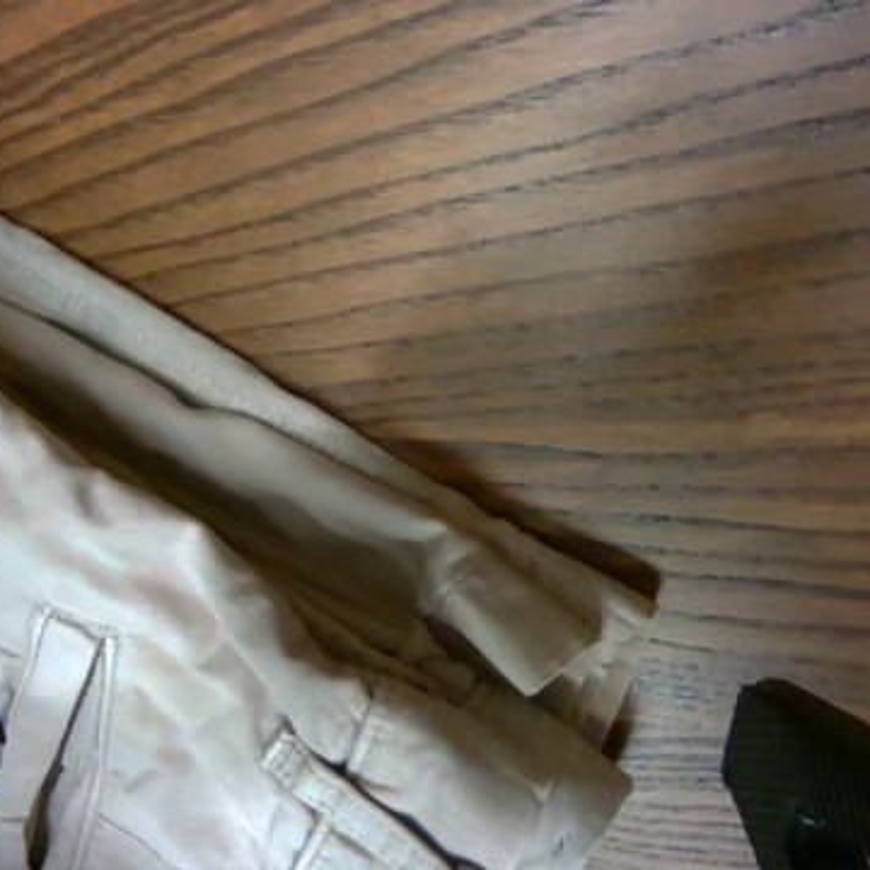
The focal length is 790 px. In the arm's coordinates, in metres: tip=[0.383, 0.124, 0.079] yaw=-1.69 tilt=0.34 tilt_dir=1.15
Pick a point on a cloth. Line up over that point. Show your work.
Cloth: pixel (366, 709)
Where the gripper would land: (492, 468)
Offset right in the image ≈ -0.018 m
Offset up in the image ≈ -0.043 m
Image right, in the arm's axes = (cos(yaw), sin(yaw)) = (cos(-1.69), sin(-1.69)) = (-0.119, -0.993)
Image up, in the arm's axes = (-sin(yaw), cos(yaw)) = (0.993, -0.119)
Move = offset right × image right + offset up × image up = -0.018 × (-0.119, -0.993) + (-0.043) × (0.993, -0.119) = (-0.041, 0.023) m
Target = tip + move = (0.383, 0.124) + (-0.041, 0.023) = (0.342, 0.147) m
Distance to move = √((-0.041)² + 0.023²) = 0.047 m
Lined up already (within 0.02 m)? 0.047 ≥ 0.02, so no
